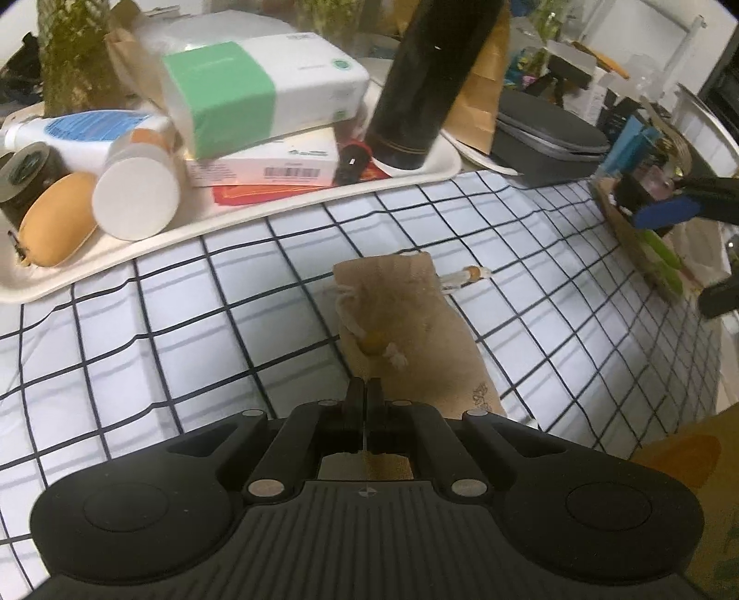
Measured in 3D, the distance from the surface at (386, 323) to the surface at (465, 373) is 5 cm.
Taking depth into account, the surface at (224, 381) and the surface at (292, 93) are 18 cm apart.
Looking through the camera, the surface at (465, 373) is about 18 cm away.
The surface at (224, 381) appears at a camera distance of 16 cm.
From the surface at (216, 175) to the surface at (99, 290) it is 11 cm.
